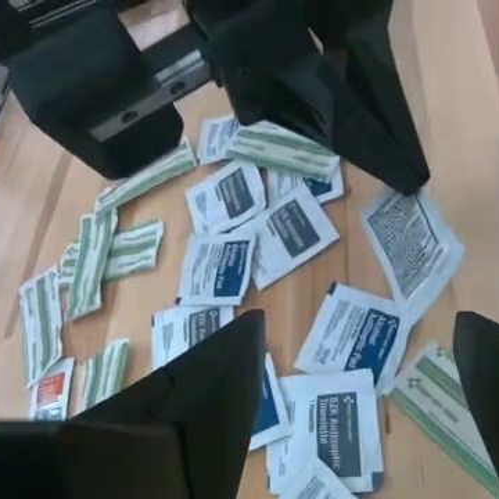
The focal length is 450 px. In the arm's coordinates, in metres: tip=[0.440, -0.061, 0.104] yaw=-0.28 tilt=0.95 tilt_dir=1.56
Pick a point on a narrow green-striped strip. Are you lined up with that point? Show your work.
Narrow green-striped strip: at (460, 455)
Spot straight below the gripper: (426, 416)
Gap right in the picture: about 0.012 m
Gap up in the picture: about -0.016 m
Picture right, in the arm's axes = (cos(yaw), sin(yaw)) = (cos(-0.28), sin(-0.28)) = (0.961, -0.276)
Picture up, in the arm's axes = (-sin(yaw), cos(yaw)) = (0.276, 0.961)
Move = gap right * picture right + gap up * picture up = 0.012 * (0.961, -0.276) + (-0.016) * (0.276, 0.961) = (0.007, -0.019) m
Target = tip + move = (0.440, -0.061) + (0.007, -0.019) = (0.447, -0.080) m
Length of the move = sqrt(0.007^2 + (-0.019)^2) = 0.02025 m
Lined up (within 0.02 m)? 0.02025 >= 0.02, so no
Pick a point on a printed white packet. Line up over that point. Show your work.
Printed white packet: at (226, 200)
Spot straight below the gripper: (426, 416)
Gap right in the picture: about -0.116 m
Gap up in the picture: about 0.146 m
Picture right, in the arm's axes = (cos(yaw), sin(yaw)) = (cos(-0.28), sin(-0.28)) = (0.961, -0.276)
Picture up, in the arm's axes = (-sin(yaw), cos(yaw)) = (0.276, 0.961)
Move = gap right * picture right + gap up * picture up = -0.116 * (0.961, -0.276) + 0.146 * (0.276, 0.961) = (-0.071, 0.172) m
Target = tip + move = (0.440, -0.061) + (-0.071, 0.172) = (0.369, 0.111) m
Length of the move = sqrt((-0.071)^2 + 0.172^2) = 0.186 m
Lined up before the move (within 0.02 m)? 0.186 >= 0.02, so no
